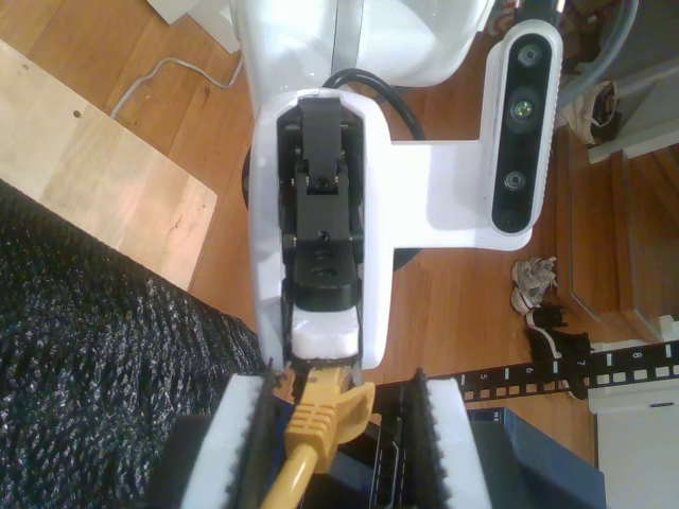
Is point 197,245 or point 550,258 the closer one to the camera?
point 197,245

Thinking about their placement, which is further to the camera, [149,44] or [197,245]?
[149,44]

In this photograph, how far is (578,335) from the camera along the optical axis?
12.168ft

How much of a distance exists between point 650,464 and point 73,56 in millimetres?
3485

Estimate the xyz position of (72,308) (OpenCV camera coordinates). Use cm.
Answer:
(-21.7, 4.4, 51.4)

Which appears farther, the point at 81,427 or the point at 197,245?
the point at 197,245

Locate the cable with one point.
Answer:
[319,419]

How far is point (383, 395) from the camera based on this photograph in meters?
0.647

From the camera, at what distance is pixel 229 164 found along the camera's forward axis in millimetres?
2048

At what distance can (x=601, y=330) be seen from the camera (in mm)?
3753

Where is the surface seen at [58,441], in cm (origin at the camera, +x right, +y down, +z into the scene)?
(-21.5, 14.1, 48.5)

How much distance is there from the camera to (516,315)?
322.9cm

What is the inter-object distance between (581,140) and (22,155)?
13.870 ft

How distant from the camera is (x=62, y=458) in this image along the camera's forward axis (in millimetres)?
485

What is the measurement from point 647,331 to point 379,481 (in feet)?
11.479

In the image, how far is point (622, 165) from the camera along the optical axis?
4083 millimetres

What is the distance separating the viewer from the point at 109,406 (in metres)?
0.522

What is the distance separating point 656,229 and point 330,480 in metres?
3.994
